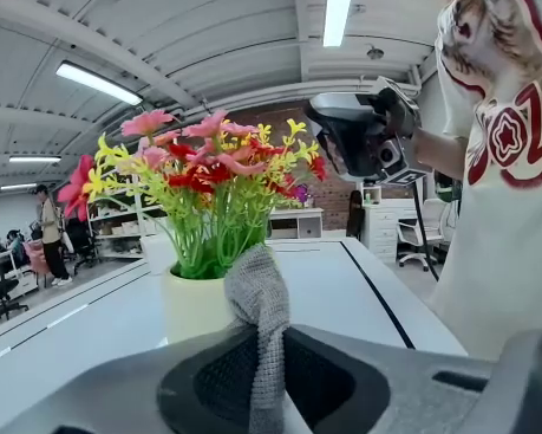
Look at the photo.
1. Work out how far the pot located at (x=195, y=308) is from the spot at pixel (x=343, y=110). Measure in inches. Return JSON.
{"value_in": 9.8}
2. Report the depth value at the pot located at (x=195, y=308). Measure in inches. Return JSON.
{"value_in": 4.2}
3. what is distance between the spot at pixel (x=118, y=284) and the spot at pixel (x=358, y=319)
Measure in inches. Return JSON.
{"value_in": 16.7}
4. Compute the depth of the spot at pixel (x=343, y=110) in camera coordinates. Measure in inches. Return JSON.
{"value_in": 7.6}
5. Depth reading at the spot at pixel (x=358, y=319)? Measure in inches. Return JSON.
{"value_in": 6.4}
6. Please report the distance between the lens and the spot at pixel (x=132, y=98). Measure in inches. Return JSON.
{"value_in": 73.3}
7. what depth is the spot at pixel (x=115, y=300) at
Measure in inches. Return JSON.
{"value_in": 8.5}
